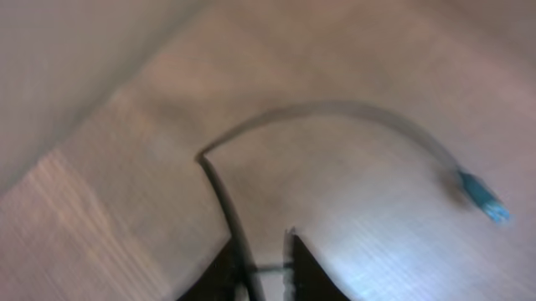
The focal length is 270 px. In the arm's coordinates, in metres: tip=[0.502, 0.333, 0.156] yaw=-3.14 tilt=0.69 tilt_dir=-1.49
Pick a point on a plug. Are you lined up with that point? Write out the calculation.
Plug: at (482, 197)
Going straight down, the gripper lands at: (277, 228)
Error right in the picture ≈ 0.180 m
Error up in the picture ≈ 0.028 m
Picture right, in the arm's axes = (cos(yaw), sin(yaw)) = (cos(-3.14), sin(-3.14)) = (-1.000, -0.002)
Picture up, in the arm's axes = (-sin(yaw), cos(yaw)) = (0.002, -1.000)
Move = error right · picture right + error up · picture up = 0.180 · (-1.000, -0.002) + 0.028 · (0.002, -1.000) = (-0.180, -0.028) m
Target = tip + move = (0.502, 0.333) + (-0.180, -0.028) = (0.322, 0.305) m
Length of the move = √((-0.180)² + (-0.028)²) = 0.182 m
Lined up (within 0.02 m)? 0.182 ≥ 0.02, so no
